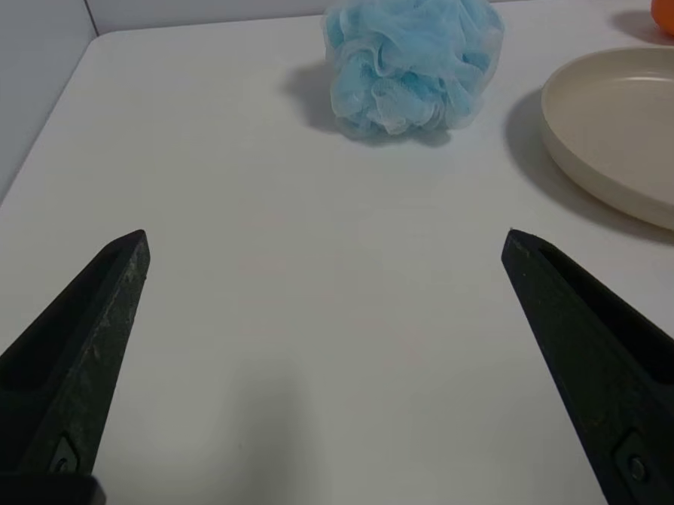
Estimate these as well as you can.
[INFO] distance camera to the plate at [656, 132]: 39.0 centimeters
